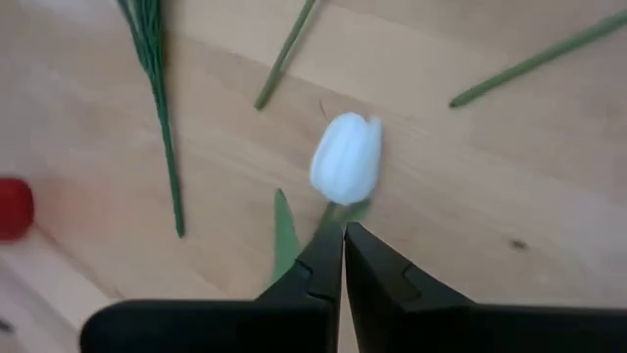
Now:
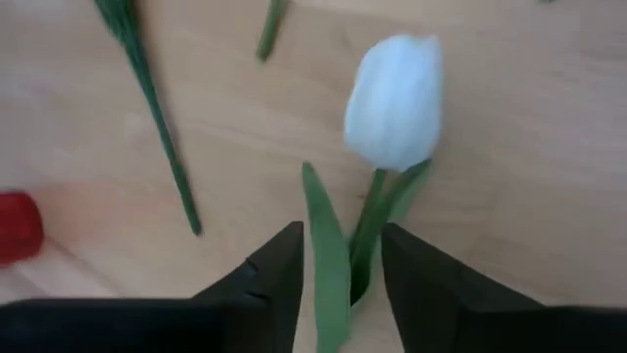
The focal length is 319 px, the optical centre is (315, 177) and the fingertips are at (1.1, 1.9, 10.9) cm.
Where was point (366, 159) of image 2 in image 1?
[322, 193]
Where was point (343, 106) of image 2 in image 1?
[311, 153]
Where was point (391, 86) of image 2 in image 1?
[342, 146]
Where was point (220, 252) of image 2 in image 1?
[199, 254]
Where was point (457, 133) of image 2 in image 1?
[389, 187]
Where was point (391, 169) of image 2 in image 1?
[338, 202]
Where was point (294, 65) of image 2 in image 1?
[280, 116]
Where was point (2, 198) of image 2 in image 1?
[1, 182]
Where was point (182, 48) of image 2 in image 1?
[197, 89]
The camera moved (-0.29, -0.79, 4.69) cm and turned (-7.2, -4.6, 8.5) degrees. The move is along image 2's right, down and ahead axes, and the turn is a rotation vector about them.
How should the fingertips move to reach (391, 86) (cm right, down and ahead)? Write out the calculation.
In image 1: (342, 146)
Lens distortion: small
With the camera's turn undone = (342, 146) rotated by (7.2, 4.6, -8.5) degrees = (361, 99)
Parallax in x = 361 - 391 = -30 px
Pixels from centre = 361 - 315 = 46 px
Depth = (focal length * move right - pixels from centre * move ahead) / parallax = (319 * (-0.29) - 46 * 4.69) / (-30) = (-92.51 - 215.74) / (-30) = -308.25 / (-30) = 10.3 cm
Right of the camera = (x - centre x) * depth / focal length = (391 - 315) * 10.3 / 319 = 2.5 cm
Down from the camera = (y - centre y) * depth / focal length = (86 - 177) * 10.3 / 319 = -2.9 cm
Offset = (right, down, depth) - fingertips = (2.5, -2.9, 10.3) - (1.1, 1.9, 10.9) = (1.4, -4.8, -0.6) cm
Between the fingers? no
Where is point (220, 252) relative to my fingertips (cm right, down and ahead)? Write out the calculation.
In image 1: (199, 254)
Lens distortion: small
With the camera's turn undone = (199, 254) rotated by (7.2, 4.6, -8.5) degrees = (239, 225)
Parallax in y = 225 - 252 = -27 px
Pixels from centre = 225 - 177 = 48 px
Depth = (focal length * move down - pixels from centre * move ahead) / parallax = (319 * (-0.79) - 48 * 4.69) / (-27) = (-252.01 - 225.12) / (-27) = -477.13 / (-27) = 17.7 cm
Right of the camera = (x - centre x) * depth / focal length = (220 - 315) * 17.7 / 319 = -5.3 cm
Down from the camera = (y - centre y) * depth / focal length = (252 - 177) * 17.7 / 319 = 4.2 cm
Offset = (right, down, depth) - fingertips = (-5.3, 4.2, 17.7) - (1.1, 1.9, 10.9) = (-6.4, 2.3, 6.8) cm
Between the fingers? no
